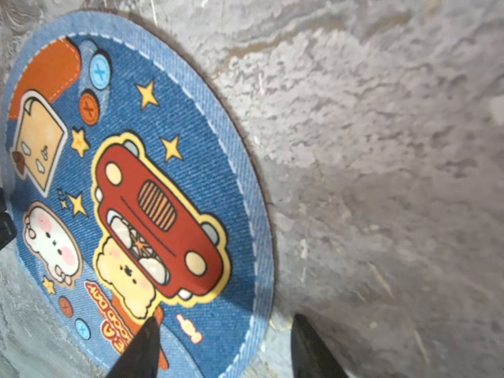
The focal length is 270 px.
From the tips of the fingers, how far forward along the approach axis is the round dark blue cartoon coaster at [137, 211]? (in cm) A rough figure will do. About 4 cm along the axis.
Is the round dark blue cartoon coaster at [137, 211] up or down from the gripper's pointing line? The gripper should go up.
